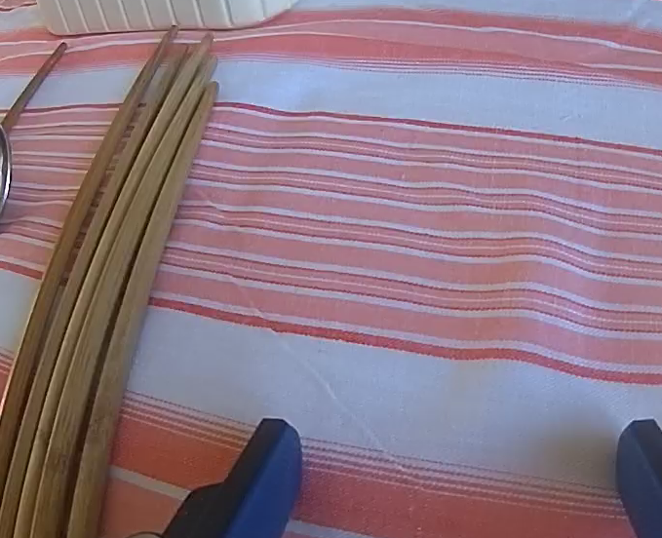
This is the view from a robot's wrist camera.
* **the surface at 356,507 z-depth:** 11.4 cm.
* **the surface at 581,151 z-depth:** 16.6 cm.
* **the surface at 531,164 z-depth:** 16.6 cm.
